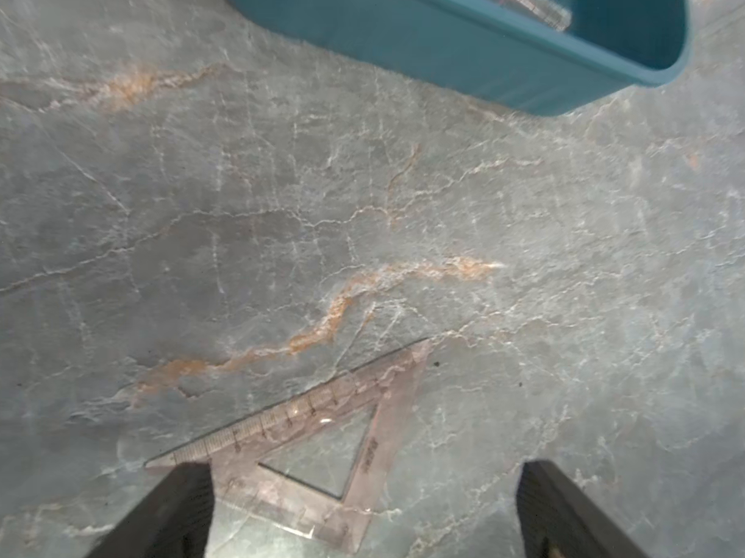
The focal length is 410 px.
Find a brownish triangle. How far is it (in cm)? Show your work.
Position in the image: (294, 419)
Edges: (288, 398), (356, 551)
Apparent size = sqrt((356 - 288)^2 + (551 - 398)^2) = 167 px
True size ≈ 6.4 cm
Depth = focal length * true size / apparent size = 410 * 6.4 / 167 = 15.7 cm
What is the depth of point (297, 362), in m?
0.164
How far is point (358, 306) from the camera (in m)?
0.178
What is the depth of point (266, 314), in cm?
16.2
